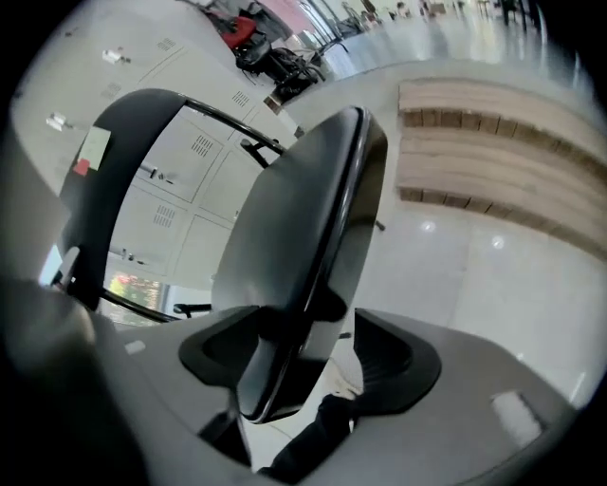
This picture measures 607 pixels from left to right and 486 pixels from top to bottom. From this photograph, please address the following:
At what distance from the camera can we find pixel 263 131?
58.2 cm

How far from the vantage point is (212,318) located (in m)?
0.074

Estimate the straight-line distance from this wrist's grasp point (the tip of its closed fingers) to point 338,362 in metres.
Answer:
0.549

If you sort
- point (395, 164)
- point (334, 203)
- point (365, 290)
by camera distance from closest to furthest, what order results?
point (334, 203) → point (365, 290) → point (395, 164)

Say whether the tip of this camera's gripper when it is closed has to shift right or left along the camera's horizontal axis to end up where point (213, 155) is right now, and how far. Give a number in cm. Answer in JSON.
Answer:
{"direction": "left", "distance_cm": 35.3}

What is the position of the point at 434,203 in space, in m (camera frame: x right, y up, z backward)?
(0.485, 0.135, -0.430)

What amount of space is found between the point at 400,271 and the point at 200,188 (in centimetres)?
80.0

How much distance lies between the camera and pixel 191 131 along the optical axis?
1.174 ft

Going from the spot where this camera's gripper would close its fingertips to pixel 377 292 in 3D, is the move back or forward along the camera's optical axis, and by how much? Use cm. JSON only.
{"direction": "forward", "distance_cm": 38.3}

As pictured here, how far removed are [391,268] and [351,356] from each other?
35.9 centimetres

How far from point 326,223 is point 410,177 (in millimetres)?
566

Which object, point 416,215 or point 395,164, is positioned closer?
point 416,215

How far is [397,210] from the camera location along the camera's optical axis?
1.772ft

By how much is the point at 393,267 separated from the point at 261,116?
88.7 cm

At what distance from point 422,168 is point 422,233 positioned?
0.247 metres

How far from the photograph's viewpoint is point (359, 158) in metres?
0.092

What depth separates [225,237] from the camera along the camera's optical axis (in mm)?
565

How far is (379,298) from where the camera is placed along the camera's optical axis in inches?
18.70

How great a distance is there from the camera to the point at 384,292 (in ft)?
1.553

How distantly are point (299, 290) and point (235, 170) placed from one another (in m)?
0.625

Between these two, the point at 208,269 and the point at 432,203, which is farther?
the point at 208,269

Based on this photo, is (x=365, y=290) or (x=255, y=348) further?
(x=365, y=290)

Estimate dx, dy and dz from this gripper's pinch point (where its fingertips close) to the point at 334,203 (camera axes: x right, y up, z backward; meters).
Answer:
(0.024, 0.076, 0.017)

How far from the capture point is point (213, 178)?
1.559ft

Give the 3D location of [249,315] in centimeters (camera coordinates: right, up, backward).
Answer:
(-4.1, -5.5, -9.1)

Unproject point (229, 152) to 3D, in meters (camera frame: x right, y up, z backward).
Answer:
(-0.316, 0.355, -0.494)

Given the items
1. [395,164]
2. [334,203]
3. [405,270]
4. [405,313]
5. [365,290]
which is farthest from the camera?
[395,164]
